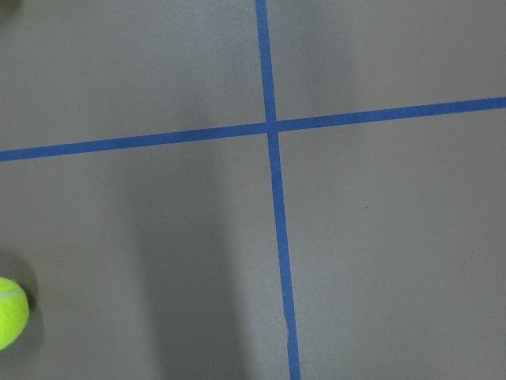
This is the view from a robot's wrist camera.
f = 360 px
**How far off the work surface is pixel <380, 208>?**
0.000 meters

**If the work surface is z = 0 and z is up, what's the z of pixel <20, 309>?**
0.032 meters

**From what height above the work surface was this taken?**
0.347 meters

